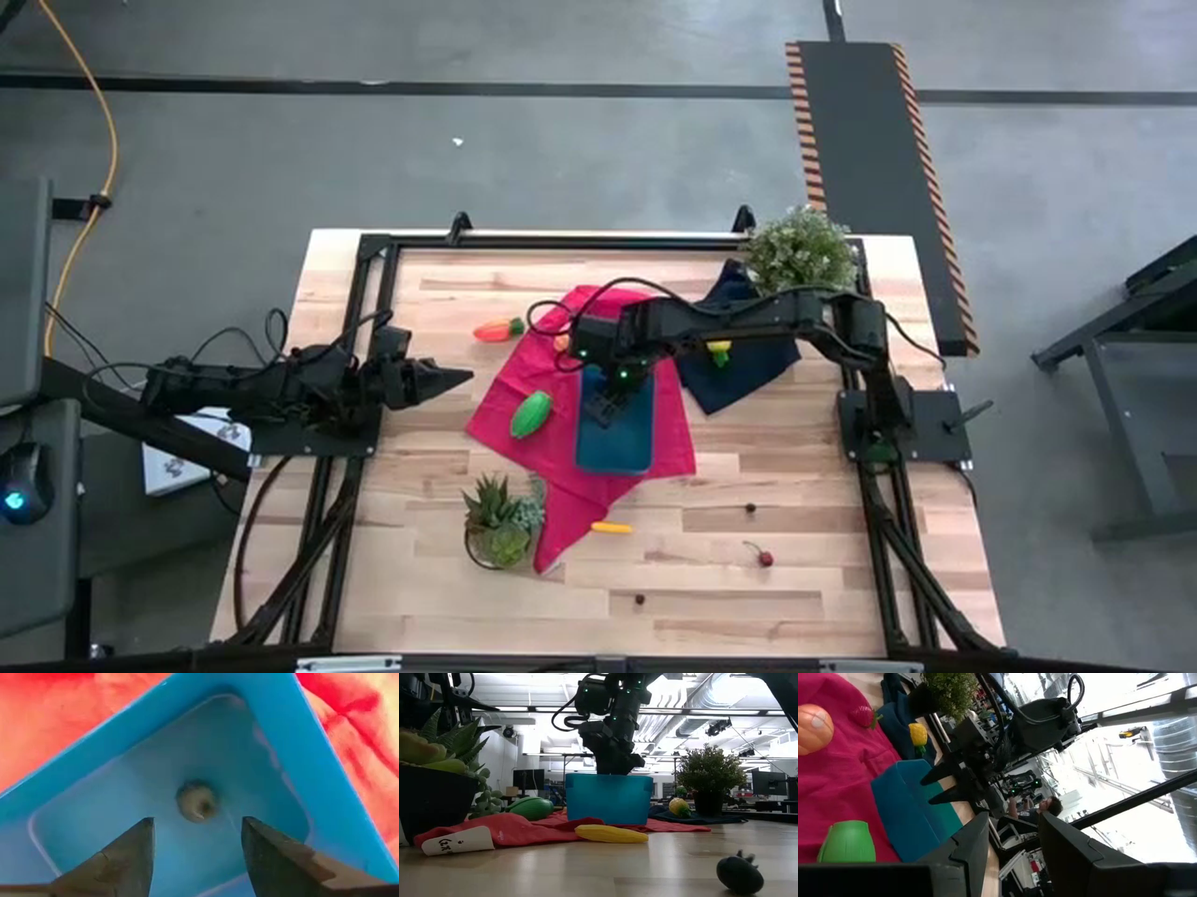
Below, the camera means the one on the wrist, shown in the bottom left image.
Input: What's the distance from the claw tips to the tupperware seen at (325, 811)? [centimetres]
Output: About 6.9 centimetres
